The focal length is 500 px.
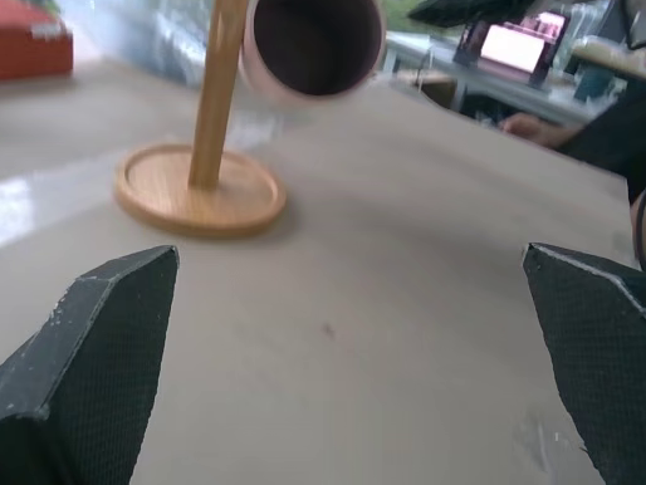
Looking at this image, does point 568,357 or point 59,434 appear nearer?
point 59,434

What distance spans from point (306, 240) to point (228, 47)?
135 millimetres

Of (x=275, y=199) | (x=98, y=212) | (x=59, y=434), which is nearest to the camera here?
(x=59, y=434)

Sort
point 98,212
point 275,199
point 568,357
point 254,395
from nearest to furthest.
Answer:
point 568,357, point 254,395, point 98,212, point 275,199

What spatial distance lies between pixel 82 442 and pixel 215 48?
0.27m

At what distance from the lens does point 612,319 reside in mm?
76

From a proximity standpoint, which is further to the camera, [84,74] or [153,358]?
[84,74]

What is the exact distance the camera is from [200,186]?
34.4 cm

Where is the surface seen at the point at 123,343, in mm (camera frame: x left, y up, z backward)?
(30, -15, -73)

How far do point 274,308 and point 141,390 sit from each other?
0.638 ft

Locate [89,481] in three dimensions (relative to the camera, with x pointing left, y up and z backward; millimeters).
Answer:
(30, -31, -63)

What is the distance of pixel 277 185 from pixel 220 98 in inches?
3.39

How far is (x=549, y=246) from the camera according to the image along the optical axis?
0.323 ft

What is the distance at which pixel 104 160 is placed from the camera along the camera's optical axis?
36.4cm

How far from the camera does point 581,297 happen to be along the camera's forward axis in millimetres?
84

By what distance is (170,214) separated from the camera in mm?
308

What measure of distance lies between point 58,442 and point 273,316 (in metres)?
0.21

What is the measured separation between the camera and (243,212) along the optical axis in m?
0.33

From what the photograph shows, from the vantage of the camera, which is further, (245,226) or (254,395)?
(245,226)

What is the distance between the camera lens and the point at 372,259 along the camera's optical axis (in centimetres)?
34.5

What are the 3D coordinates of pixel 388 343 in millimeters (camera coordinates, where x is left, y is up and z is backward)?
(-36, -55, -274)

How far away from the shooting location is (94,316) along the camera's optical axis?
66mm
